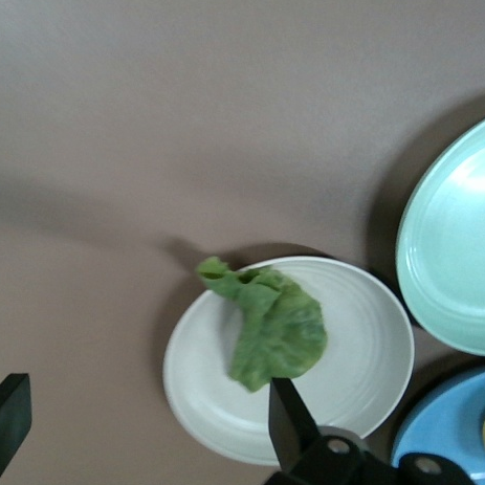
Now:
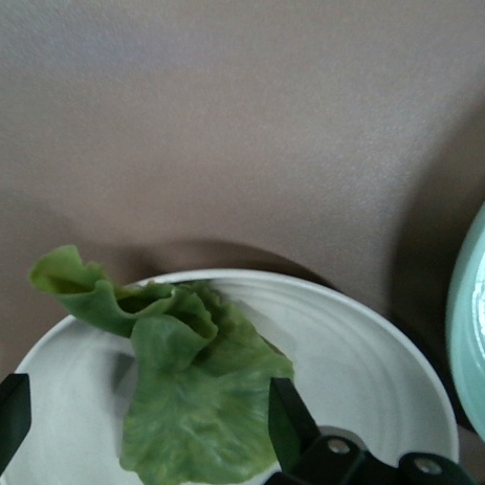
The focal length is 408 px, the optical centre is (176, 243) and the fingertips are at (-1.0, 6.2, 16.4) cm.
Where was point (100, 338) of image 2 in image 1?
[215, 303]
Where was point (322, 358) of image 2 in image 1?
[335, 299]
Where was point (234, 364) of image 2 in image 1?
[290, 307]
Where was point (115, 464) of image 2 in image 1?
[224, 378]
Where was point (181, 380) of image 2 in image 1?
[263, 321]
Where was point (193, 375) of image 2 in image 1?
[269, 316]
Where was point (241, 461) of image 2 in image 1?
[297, 364]
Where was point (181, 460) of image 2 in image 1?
[264, 368]
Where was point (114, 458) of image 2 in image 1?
[223, 374]
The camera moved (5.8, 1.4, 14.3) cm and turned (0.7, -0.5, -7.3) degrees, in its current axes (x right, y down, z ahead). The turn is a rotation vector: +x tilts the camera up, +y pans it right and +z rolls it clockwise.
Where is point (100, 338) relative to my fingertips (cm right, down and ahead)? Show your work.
Same point in image 1: (215, 303)
Lens distortion: small
Without the rotation = (215, 303) rotated by (-0.7, 0.5, 7.3) degrees = (210, 313)
Parallax in x = 210 − 100 = 110 px
Pixels from centre = 210 − 176 = 34 px
Depth = (focal length × move right − pixels from centre × move ahead) / parallax = (408 × 5.8 − 34 × 14.3) / 110 = (2366.4 − 486.2) / 110 = 1880.2 / 110 = 17.1 cm
Right of the camera = (x − centre x) × depth / focal length = (100 − 176) × 17.1 / 408 = -3.2 cm
Down from the camera = (y − centre y) × depth / focal length = (338 − 243) × 17.1 / 408 = 4.0 cm
From the fingertips = (right, down, depth) − fingertips = (-3.2, 4.0, 17.1) − (-1.0, 6.2, 16.4) = (-2.2, -2.2, 0.7) cm
Between the fingers? no
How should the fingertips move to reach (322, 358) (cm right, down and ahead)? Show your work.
Same point in image 1: (335, 299)
Lens distortion: small
Without the rotation = (335, 299) rotated by (-0.7, 0.5, 7.3) degrees = (331, 324)
Parallax in y = 324 − 358 = -34 px
Pixels from centre = 324 − 243 = 81 px
Depth = (focal length × move down − pixels from centre × move ahead) / parallax = (408 × 1.4 − 81 × 14.3) / (-34) = (571.2 − 1158.3) / (-34) = -587.1 / (-34) = 17.3 cm
Right of the camera = (x − centre x) × depth / focal length = (322 − 176) × 17.3 / 408 = 6.2 cm
Down from the camera = (y − centre y) × depth / focal length = (358 − 243) × 17.3 / 408 = 4.9 cm
From the fingertips = (right, down, depth) − fingertips = (6.2, 4.9, 17.3) − (-1.0, 6.2, 16.4) = (7.2, -1.3, 0.9) cm
Between the fingers? no
